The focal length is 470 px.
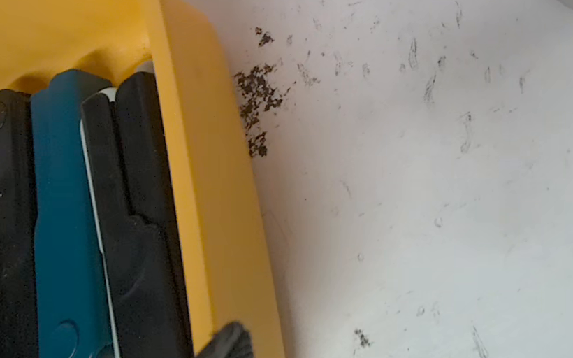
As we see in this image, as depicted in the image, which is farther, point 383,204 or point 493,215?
point 383,204

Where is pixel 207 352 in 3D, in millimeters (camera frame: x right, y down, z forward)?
(-12, 27, 98)

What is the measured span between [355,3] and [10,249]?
7.91 inches

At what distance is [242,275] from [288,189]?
0.056 meters

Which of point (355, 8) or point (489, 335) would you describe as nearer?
point (489, 335)

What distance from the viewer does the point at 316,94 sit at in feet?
0.815

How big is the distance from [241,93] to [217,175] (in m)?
0.075

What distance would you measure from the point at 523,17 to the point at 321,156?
118mm

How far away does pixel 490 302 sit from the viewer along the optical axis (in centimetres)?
19.8

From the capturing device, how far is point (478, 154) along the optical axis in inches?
8.02

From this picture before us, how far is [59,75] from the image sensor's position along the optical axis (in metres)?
0.288

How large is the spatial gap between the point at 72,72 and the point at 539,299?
25.5 centimetres

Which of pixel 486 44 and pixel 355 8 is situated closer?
pixel 486 44

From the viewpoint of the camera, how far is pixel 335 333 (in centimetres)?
23.3

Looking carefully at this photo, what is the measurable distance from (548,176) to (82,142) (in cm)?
22.3

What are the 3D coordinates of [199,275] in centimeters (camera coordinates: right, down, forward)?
(-2.6, 2.8, 18.2)

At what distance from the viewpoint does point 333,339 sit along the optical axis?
0.766 feet

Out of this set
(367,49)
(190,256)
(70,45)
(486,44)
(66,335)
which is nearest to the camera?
(190,256)

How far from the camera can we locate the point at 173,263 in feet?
0.707

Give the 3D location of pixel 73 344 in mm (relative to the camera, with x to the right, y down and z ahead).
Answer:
(-85, 62, 257)

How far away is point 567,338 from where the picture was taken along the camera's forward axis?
0.181 m

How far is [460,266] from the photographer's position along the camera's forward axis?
0.674 feet

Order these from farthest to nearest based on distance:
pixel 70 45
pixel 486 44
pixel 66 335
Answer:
pixel 70 45 → pixel 66 335 → pixel 486 44
